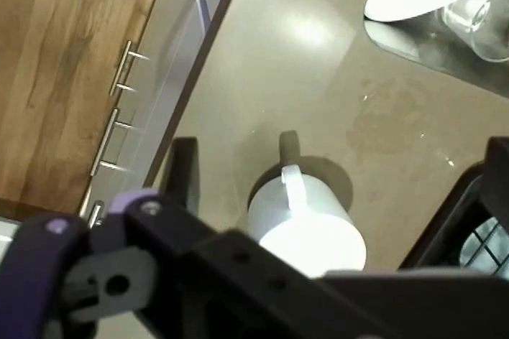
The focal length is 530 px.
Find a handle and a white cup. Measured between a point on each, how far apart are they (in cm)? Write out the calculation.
Handle: at (291, 176), depth ~ 39.1 cm
White cup: at (301, 226), depth ~ 39.1 cm
Difference in the image plane ~ 3.8 cm
Depth difference = 39.1 - 39.1 = 0.0 cm
Straight-line distance = sqrt(difference in the image plane**2 + depth difference**2) = sqrt(3.8**2 + 0.0**2) = 3.8 cm
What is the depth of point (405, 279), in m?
0.095
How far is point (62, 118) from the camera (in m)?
1.414
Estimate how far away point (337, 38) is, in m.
0.400
